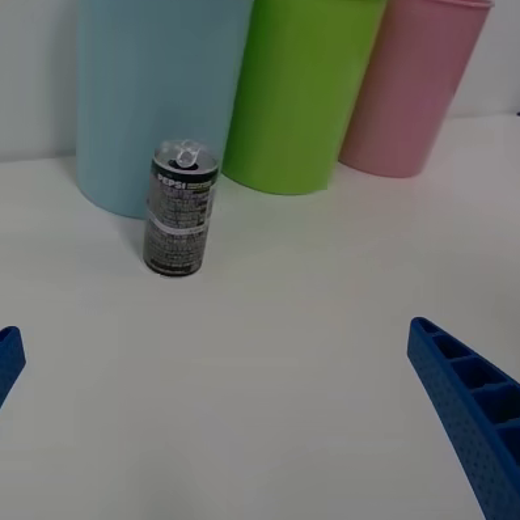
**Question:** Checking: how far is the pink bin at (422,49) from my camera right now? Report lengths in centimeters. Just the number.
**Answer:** 58.0

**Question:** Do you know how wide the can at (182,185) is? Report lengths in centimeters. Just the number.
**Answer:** 5.0

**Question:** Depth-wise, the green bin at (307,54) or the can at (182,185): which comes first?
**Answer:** can

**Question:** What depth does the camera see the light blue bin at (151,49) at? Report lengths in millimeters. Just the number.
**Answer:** 417

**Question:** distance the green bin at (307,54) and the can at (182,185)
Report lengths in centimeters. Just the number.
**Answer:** 20.7

